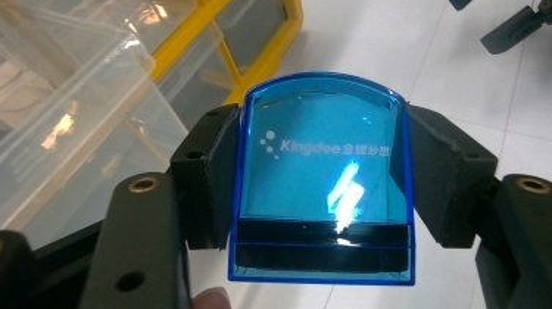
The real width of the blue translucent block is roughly 5.1 cm.
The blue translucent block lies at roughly 9.2 cm from the camera.
